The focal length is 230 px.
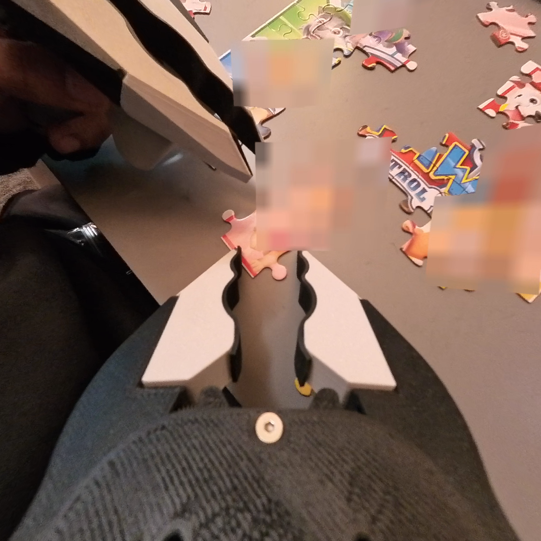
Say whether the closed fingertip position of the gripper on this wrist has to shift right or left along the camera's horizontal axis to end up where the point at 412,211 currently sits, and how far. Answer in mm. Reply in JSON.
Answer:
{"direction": "right", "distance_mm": 100}

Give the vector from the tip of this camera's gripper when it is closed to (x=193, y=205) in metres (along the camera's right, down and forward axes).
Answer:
(-0.057, -0.034, 0.016)

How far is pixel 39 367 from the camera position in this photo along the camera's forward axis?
12.0 cm

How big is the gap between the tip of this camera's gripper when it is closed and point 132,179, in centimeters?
12.2

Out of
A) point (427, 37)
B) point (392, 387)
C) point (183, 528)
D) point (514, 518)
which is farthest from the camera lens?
point (427, 37)

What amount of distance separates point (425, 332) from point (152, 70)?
0.649ft

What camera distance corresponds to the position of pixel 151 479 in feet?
0.14

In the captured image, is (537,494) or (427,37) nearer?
(537,494)

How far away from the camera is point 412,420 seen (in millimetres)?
55

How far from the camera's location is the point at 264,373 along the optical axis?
14.1cm

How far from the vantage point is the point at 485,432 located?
129 millimetres

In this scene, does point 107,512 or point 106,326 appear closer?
point 107,512

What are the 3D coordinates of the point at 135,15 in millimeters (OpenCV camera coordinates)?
(-63, -120, 106)

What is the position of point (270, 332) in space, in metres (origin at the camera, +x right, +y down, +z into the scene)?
(0.000, 0.040, 0.146)

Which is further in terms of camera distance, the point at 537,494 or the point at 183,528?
the point at 537,494

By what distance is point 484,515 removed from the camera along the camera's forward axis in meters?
0.04

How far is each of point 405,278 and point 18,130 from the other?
0.26m

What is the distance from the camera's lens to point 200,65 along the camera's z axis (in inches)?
4.59

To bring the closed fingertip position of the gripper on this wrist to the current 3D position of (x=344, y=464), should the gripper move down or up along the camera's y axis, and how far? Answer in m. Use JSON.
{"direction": "down", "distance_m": 0.053}

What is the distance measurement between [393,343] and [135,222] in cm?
17.8

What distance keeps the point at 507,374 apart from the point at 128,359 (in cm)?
19.9

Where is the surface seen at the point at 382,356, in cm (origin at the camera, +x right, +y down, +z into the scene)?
(3.4, 2.6, 6.9)

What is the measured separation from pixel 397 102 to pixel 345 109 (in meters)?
0.04

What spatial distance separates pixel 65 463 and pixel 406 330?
16.1 cm

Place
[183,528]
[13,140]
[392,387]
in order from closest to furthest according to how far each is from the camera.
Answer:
[183,528]
[392,387]
[13,140]

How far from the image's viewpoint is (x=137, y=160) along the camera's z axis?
131mm

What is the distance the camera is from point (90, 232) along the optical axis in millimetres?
209
